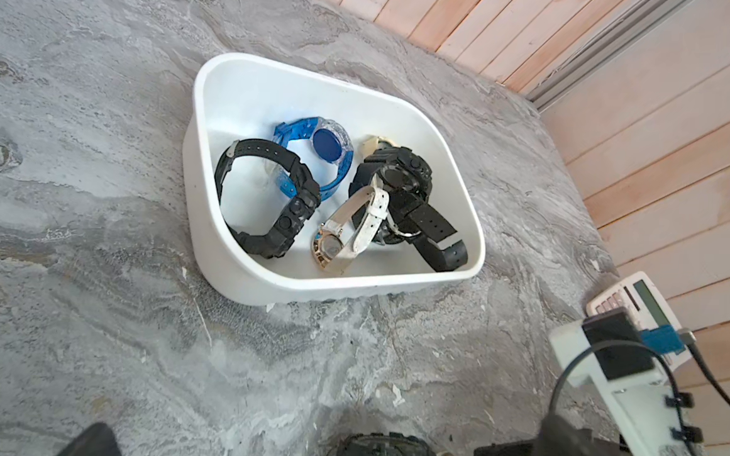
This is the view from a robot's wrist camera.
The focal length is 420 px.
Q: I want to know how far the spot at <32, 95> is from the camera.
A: I'd estimate 24.1 centimeters.
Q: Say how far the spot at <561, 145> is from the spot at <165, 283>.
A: 76.6 centimeters or so.
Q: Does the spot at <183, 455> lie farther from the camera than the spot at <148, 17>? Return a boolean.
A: false
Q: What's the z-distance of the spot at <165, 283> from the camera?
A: Roughly 24.9 centimeters from the viewpoint.
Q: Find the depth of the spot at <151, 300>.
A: I'd estimate 24.0 centimeters.
